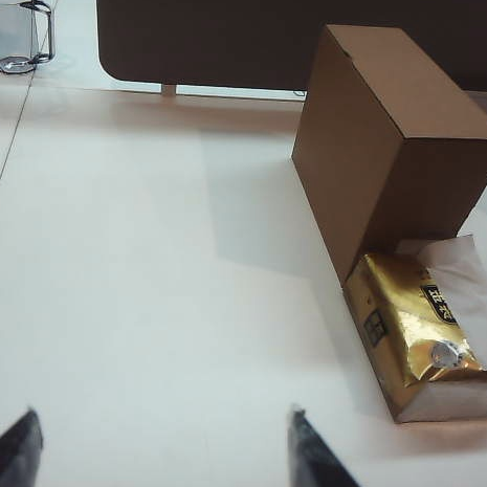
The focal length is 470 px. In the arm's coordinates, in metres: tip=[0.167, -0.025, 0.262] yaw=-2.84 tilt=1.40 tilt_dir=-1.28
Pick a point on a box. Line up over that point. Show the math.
Box: pixel (390, 144)
Where the gripper would land: below the picture
Offset right in the picture ≈ 0.159 m
Offset up in the picture ≈ 0.299 m
Picture right, in the arm's axes = (cos(yaw), sin(yaw)) = (cos(-2.84), sin(-2.84)) = (-0.955, -0.297)
Picture up, in the arm's axes = (-sin(yaw), cos(yaw)) = (0.297, -0.955)
Move = offset right * picture right + offset up * picture up = 0.159 * (-0.955, -0.297) + 0.299 * (0.297, -0.955) = (-0.063, -0.333) m
New position = tip + move = (0.167, -0.025) + (-0.063, -0.333) = (0.104, -0.358) m
Distance to move = sqrt((-0.063)^2 + (-0.333)^2) = 0.339 m
Already lined up (within 0.02 m)? 0.339 >= 0.02, so no
